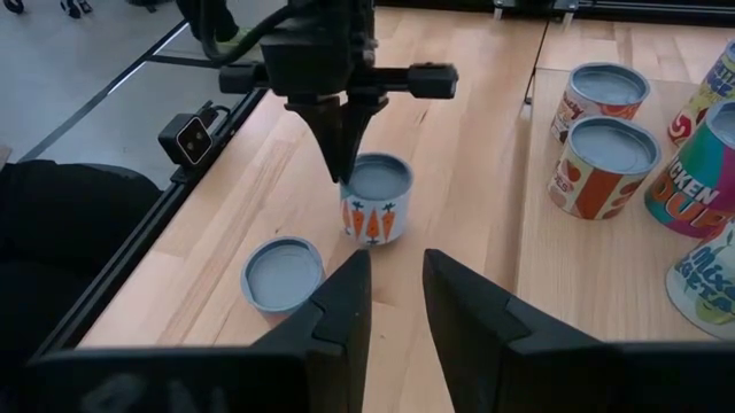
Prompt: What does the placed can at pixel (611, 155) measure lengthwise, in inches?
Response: approx. 3.3 inches

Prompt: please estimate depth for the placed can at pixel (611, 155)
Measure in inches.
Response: approx. 11.0 inches

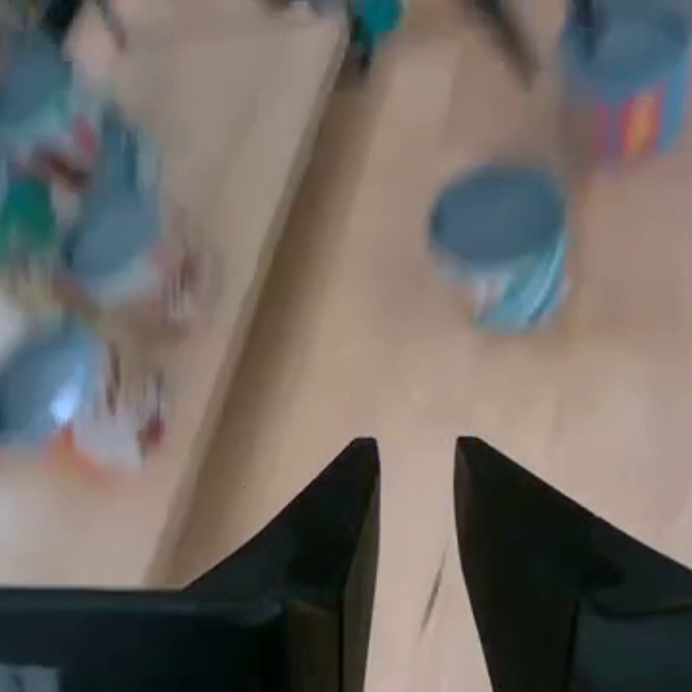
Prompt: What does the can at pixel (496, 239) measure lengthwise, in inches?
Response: approx. 3.4 inches

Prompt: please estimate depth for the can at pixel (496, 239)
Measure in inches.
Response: approx. 11.1 inches

